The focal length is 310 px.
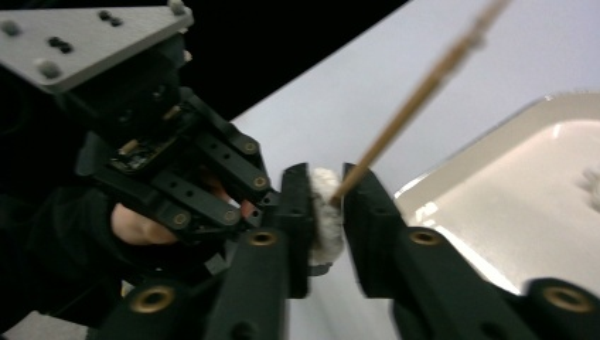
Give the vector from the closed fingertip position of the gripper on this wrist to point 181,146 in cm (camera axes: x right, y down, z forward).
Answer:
(-6.8, -1.8, 4.3)

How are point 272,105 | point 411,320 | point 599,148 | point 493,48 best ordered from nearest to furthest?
point 411,320, point 599,148, point 493,48, point 272,105

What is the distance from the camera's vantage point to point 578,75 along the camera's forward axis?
0.698 feet

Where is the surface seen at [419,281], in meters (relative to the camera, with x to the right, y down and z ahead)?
(0.023, 0.021, 0.058)

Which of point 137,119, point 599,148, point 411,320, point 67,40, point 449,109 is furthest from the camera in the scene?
point 449,109

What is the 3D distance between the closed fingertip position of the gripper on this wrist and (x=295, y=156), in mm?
222

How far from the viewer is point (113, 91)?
0.118m

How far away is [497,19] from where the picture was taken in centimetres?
29.5

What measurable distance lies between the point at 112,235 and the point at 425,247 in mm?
219

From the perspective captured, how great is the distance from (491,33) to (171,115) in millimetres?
315

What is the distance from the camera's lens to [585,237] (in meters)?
0.143

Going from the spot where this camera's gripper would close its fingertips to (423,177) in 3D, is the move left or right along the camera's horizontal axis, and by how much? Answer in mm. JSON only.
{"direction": "right", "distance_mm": 70}

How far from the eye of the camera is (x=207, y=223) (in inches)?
5.42

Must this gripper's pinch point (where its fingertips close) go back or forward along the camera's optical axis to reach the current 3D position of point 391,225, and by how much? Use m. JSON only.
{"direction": "back", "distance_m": 0.037}

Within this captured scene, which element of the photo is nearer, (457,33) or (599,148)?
(599,148)

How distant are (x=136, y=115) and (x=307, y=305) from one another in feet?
0.487

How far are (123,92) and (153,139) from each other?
1.30 inches

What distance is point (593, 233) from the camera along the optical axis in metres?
0.142

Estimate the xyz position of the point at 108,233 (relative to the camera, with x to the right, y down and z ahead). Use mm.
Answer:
(-135, 45, 215)

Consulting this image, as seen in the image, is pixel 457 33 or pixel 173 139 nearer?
pixel 173 139

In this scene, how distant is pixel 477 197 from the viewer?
18.5cm

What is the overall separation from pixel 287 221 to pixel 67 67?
9.2 centimetres

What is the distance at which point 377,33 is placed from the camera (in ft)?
1.500

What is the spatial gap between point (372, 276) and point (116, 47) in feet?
0.375

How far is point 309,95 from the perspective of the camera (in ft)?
1.387

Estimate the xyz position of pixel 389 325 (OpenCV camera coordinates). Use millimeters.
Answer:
(48, 82, 162)
